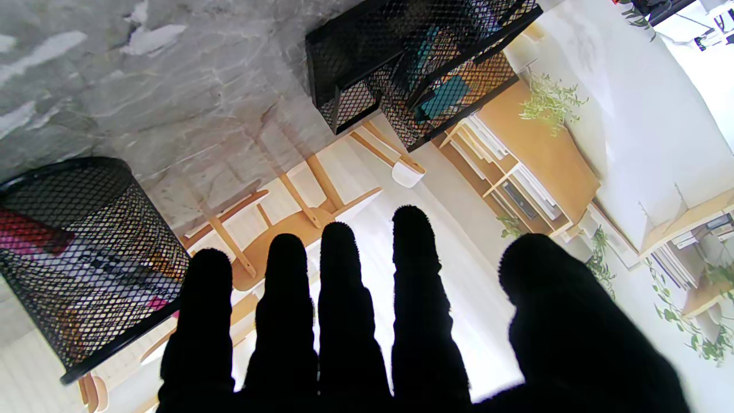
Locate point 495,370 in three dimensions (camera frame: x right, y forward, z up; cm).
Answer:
(19.4, 44.1, -22.9)

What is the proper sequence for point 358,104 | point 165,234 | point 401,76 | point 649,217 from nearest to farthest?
point 165,234
point 401,76
point 358,104
point 649,217

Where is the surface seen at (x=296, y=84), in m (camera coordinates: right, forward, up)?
(-0.050, 0.250, 0.099)

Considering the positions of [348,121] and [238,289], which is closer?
[348,121]

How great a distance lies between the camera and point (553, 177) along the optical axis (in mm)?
559

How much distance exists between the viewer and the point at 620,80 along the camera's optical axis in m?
0.653

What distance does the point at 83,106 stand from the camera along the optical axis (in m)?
0.139

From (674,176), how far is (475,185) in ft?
1.498

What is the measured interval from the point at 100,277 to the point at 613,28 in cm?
96.1

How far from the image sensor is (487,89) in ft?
0.874

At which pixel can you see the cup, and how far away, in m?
(74, 258), 0.164 m

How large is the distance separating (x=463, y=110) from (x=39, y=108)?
263 millimetres

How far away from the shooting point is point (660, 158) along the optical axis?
0.629 meters

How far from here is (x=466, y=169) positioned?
536 millimetres

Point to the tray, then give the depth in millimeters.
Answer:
[412,62], 217 millimeters

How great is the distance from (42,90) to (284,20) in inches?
4.45

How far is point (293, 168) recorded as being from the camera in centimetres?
50.4

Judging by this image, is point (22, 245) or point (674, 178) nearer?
point (22, 245)

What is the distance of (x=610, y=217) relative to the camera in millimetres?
588
